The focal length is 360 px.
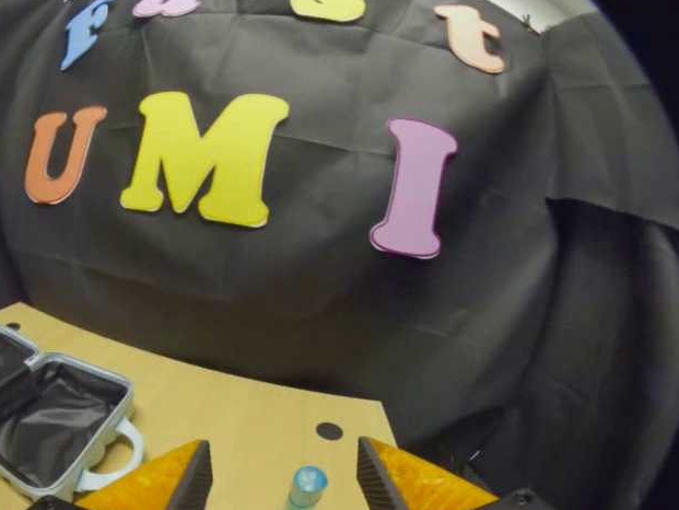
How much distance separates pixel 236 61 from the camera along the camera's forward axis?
0.691 metres

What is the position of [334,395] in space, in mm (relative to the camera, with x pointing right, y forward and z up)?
(-4, 764, -359)

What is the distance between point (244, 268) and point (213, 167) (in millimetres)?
256

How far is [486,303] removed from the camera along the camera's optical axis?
77.8 cm

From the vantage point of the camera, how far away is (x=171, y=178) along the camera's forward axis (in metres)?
0.719

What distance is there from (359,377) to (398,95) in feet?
2.337

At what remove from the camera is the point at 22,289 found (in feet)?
2.417

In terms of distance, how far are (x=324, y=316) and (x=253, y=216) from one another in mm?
283

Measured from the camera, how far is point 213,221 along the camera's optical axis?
73.0cm

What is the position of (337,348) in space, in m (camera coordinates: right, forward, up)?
(-0.001, 0.767, -0.230)

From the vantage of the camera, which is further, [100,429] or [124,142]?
[124,142]

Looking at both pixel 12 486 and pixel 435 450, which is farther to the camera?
pixel 435 450

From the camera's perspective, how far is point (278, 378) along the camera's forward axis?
2.536ft

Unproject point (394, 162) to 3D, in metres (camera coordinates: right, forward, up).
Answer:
(0.115, 0.709, 0.215)

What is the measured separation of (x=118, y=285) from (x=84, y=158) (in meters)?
0.388

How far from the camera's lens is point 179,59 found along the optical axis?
695 millimetres

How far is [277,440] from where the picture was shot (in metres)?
0.543

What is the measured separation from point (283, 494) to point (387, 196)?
62.7 centimetres

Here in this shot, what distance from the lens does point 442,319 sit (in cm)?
77.2

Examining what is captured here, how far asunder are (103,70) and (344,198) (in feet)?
2.481

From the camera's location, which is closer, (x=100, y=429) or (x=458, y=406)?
(x=100, y=429)
